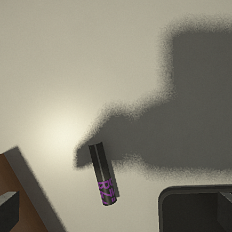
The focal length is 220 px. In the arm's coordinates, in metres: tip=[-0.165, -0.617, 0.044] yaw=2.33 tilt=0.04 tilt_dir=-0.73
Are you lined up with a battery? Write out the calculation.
Battery: pixel (102, 173)
Going straight down, the gripper lands at: (122, 170)
Gap right in the image: about -0.014 m
Gap up in the image: about 0.001 m
Image right, in the arm's axes = (cos(yaw), sin(yaw)) = (cos(2.33), sin(2.33)) = (-0.688, 0.725)
Image up, in the arm's axes = (-sin(yaw), cos(yaw)) = (-0.725, -0.688)
Move = gap right * image right + gap up * image up = -0.014 * (-0.688, 0.725) + 0.001 * (-0.725, -0.688) = (0.009, -0.011) m
Target = tip + move = (-0.165, -0.617) + (0.009, -0.011) = (-0.156, -0.628) m
Distance to move = sqrt(0.009^2 + (-0.011)^2) = 0.014 m
Lined up (within 0.02 m)? 0.014 < 0.02, so yes
